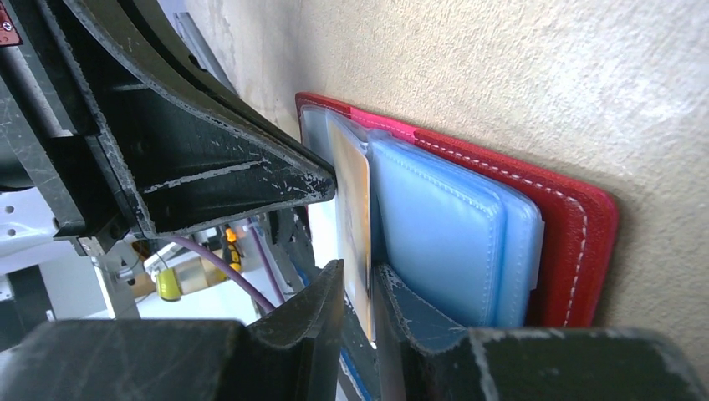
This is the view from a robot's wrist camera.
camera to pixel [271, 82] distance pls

23.4 centimeters

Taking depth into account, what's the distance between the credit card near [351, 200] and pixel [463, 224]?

6.5 centimeters

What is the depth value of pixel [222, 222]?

16.0 centimeters

